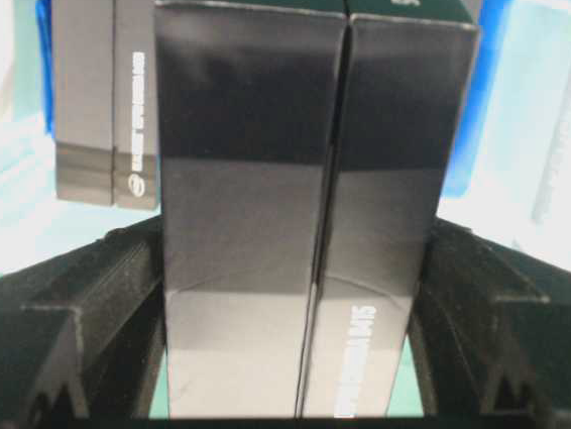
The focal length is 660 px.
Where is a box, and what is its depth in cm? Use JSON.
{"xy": [249, 35], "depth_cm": 9.6}
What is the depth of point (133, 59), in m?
0.32
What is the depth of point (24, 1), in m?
0.41
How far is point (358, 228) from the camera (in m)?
0.12
